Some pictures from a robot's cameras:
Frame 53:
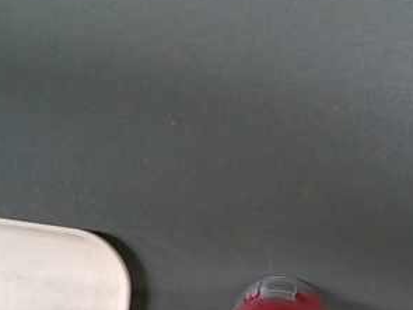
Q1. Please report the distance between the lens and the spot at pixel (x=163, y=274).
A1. Roughly 30.2 centimetres.

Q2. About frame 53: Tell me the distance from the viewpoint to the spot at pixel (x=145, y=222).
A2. Roughly 30.5 centimetres.

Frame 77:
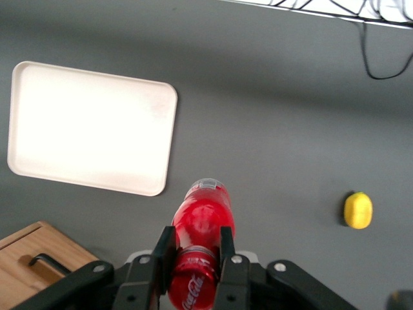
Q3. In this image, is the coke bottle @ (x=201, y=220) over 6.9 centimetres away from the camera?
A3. Yep.

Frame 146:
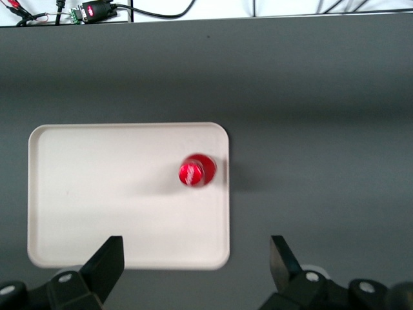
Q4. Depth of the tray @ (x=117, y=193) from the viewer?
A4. Roughly 46.5 centimetres.

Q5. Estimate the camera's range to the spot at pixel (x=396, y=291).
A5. Roughly 18.1 centimetres.

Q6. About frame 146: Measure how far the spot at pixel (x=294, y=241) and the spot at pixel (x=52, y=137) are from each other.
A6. Roughly 49.4 centimetres.

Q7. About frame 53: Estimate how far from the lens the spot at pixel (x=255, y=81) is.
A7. Roughly 30.0 centimetres.

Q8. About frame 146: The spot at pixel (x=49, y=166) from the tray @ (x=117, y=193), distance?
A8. Roughly 14.1 centimetres.

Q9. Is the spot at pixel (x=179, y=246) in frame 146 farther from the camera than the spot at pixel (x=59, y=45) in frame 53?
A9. Yep.

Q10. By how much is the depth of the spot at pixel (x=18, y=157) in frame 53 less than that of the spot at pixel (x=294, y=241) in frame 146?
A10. 13.7 centimetres.

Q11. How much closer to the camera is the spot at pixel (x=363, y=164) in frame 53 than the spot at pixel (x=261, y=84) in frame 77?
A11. 28.1 centimetres.

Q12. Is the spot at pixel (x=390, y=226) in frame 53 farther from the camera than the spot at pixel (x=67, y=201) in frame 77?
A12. Nope.

